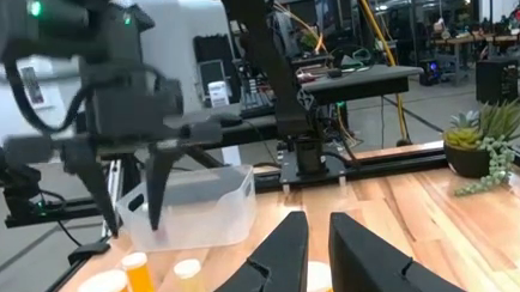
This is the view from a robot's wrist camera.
the round white cap seen at (104,284) depth along approach from the gripper tips:
23 centimeters.
the round white cap seen at (104,284) in-plane TCP correction:
Left 19 centimeters, down 20 centimeters.
